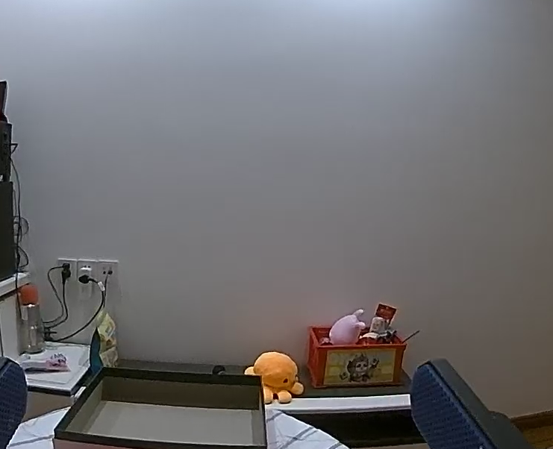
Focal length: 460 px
the spot at pixel (329, 318) to the spot at pixel (197, 370) straight line (centimetres): 53
the spot at pixel (329, 318) distance from viewpoint (centimetres): 173
the spot at pixel (300, 247) camera depth (centimetres): 170
the spot at pixel (197, 370) depth value (centimetres): 160
camera proximity the spot at pixel (23, 427) vs the spot at pixel (108, 342): spot at pixel (23, 427)
viewer distance to the spot at pixel (237, 296) (centimetres): 169
camera range to the spot at pixel (36, 200) (centimetres): 160
real distance the spot at pixel (108, 342) to the spot at pixel (23, 427) (centimetres): 96
